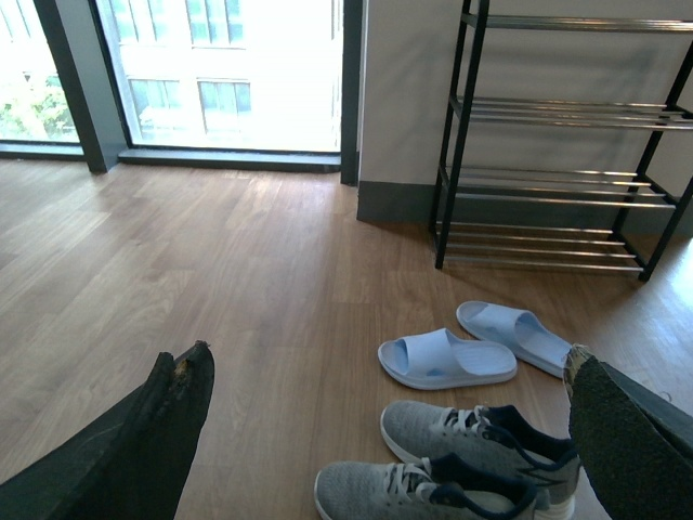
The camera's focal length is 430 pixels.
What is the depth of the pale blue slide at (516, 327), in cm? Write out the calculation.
True size: about 7.6 cm
Opposite edges: (507, 346), (526, 310)
Apparent size = sqrt((526 - 507)^2 + (346 - 310)^2) = 41 px
Depth = focal length * true size / apparent size = 430 * 7.6 / 41 = 79.7 cm
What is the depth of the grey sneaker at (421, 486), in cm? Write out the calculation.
True size: about 25.5 cm
Opposite edges: (314, 486), (534, 486)
Apparent size = 534 - 314 = 220 px
Depth = focal length * true size / apparent size = 430 * 25.5 / 220 = 49.8 cm
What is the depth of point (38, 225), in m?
1.21
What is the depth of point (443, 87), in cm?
98.5
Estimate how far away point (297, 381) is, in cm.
72.7
